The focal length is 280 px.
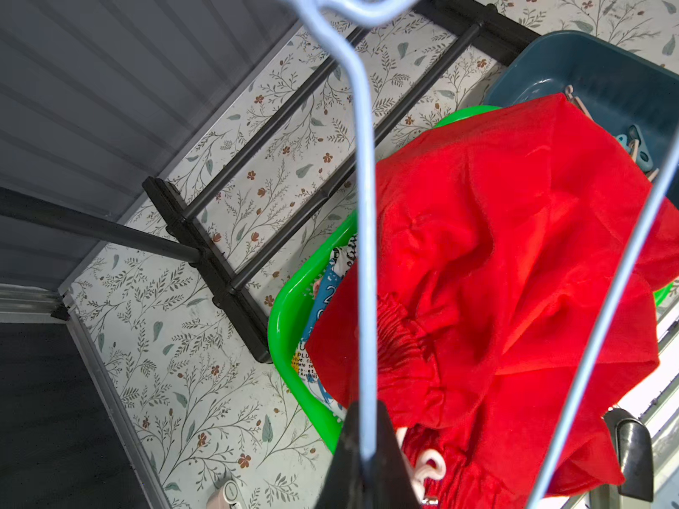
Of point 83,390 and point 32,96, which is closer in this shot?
point 32,96

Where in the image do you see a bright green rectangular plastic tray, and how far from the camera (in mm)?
[287,317], 340 mm

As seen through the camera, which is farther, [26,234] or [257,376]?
[26,234]

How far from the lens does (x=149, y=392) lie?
18.99 inches

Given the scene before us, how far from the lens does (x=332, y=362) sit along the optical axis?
27.5cm

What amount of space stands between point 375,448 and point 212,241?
0.496m

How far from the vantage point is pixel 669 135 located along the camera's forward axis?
12.31 inches

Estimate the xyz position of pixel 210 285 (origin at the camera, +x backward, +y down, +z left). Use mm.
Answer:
(-447, 43, 190)

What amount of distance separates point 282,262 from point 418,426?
32.8 centimetres

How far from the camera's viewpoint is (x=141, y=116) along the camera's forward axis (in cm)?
53.2

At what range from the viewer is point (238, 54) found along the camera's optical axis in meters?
0.566

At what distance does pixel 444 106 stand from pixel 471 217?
337 millimetres

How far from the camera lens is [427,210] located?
0.185 meters

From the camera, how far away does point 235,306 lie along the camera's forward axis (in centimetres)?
42.4

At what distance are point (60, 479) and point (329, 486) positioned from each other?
603mm

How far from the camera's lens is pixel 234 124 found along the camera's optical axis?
21.84 inches

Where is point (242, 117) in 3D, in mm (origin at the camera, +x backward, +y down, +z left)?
(-553, -240, 178)

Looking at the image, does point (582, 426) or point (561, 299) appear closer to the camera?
point (582, 426)
